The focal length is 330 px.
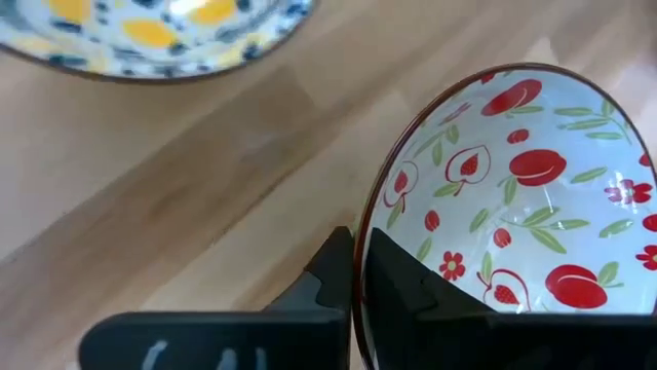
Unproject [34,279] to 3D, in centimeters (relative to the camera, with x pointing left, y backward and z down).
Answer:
(10.3, -11.5, 3.2)

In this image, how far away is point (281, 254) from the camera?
0.155m

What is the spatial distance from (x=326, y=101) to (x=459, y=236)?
0.288ft

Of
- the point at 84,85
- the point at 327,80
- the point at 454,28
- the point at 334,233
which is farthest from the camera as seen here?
the point at 454,28

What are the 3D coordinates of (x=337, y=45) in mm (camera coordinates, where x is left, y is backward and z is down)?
(-3, -163, -70)

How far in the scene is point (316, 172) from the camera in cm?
16.1

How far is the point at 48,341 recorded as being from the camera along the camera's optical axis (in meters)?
0.117

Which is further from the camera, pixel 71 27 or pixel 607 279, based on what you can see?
pixel 607 279

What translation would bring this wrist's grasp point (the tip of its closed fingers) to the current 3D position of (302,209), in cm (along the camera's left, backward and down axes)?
(2.4, -4.9, -0.9)

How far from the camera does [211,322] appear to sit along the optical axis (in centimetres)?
3.4

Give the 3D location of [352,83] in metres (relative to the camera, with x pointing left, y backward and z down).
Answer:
(-0.011, -0.168, -0.053)

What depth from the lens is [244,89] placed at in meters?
0.144

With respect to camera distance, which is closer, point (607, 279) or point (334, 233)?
point (334, 233)

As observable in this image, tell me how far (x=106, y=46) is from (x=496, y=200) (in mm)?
169

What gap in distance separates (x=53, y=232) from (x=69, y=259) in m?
0.011

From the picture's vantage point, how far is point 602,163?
0.143 meters

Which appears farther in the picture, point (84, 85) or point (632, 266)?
point (632, 266)

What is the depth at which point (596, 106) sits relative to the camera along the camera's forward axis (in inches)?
5.29

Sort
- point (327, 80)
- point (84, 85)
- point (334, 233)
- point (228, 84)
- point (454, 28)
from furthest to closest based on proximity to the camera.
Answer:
point (454, 28)
point (327, 80)
point (228, 84)
point (84, 85)
point (334, 233)

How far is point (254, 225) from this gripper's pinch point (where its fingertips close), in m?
0.059

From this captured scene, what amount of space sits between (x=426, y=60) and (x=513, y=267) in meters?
0.119

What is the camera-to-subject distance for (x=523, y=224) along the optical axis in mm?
153

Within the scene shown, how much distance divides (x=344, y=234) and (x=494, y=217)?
0.289 ft

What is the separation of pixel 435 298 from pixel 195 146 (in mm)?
112

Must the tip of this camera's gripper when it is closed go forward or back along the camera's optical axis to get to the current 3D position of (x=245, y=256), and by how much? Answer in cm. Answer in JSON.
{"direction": "forward", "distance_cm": 3.8}

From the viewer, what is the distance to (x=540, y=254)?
0.151 meters

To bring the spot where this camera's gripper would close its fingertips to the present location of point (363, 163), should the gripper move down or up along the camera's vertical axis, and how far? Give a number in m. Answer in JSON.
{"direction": "up", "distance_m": 0.032}
